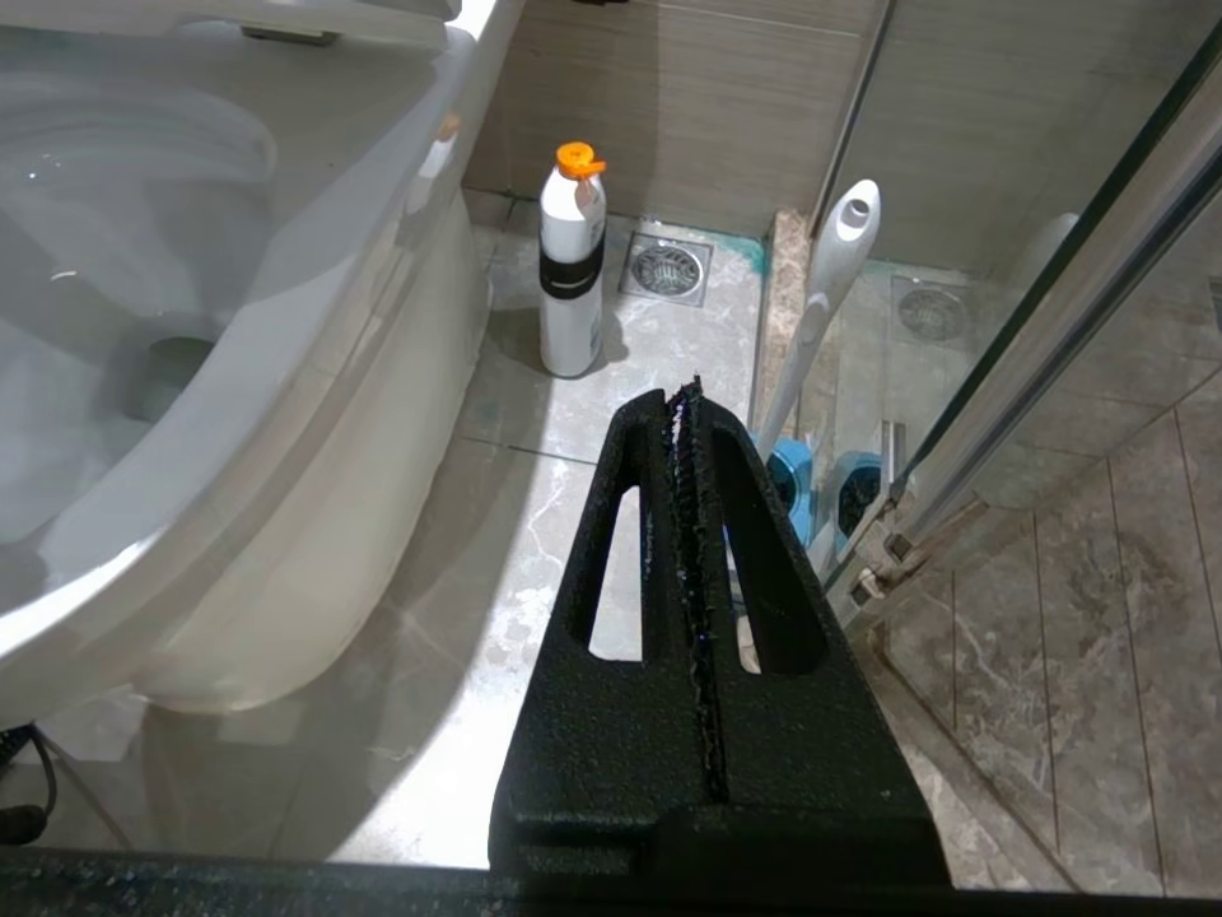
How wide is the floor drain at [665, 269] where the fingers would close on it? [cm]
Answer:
9.8 cm.
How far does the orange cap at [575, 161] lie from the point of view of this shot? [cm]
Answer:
68.0 cm.
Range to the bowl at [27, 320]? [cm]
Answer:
58.0 cm.
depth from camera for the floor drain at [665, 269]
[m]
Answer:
0.991 m.
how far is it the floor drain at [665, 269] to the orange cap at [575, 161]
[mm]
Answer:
328 mm.
